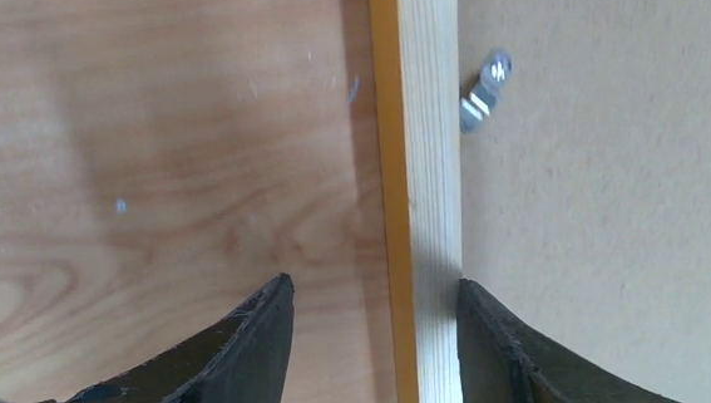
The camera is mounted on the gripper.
[request] How long would a straight line from the spot at (554, 259) to the spot at (592, 352) be? Report lengths in cm. Just the number.
[reply] 4.5
[request] Estimate the distance between the camera and the spot at (508, 197). Report lengths in cm. Just the number.
[reply] 16.6
[request] What's the camera depth reading for the spot at (400, 0)? Report lengths in cm. Just the number.
[reply] 12.7
[request] What's the camera's distance to the spot at (36, 355)? Report lengths in cm. Just the number.
[reply] 13.8
[request] please estimate depth for the spot at (415, 24)
Report lengths in cm. Just the number.
[reply] 13.0
[request] Depth estimate for the spot at (375, 126), please. Report lengths in cm. Just the number.
[reply] 14.6
